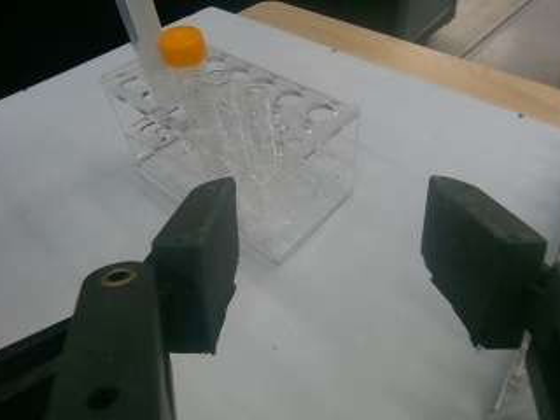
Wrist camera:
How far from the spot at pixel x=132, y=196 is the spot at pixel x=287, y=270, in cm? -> 13.3 cm
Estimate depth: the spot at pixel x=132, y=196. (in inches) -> 11.3 in
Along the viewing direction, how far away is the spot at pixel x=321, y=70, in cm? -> 38.5 cm
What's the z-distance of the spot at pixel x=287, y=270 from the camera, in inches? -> 9.3 in
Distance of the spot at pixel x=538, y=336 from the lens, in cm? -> 6.9 cm
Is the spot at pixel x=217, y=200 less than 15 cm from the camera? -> yes
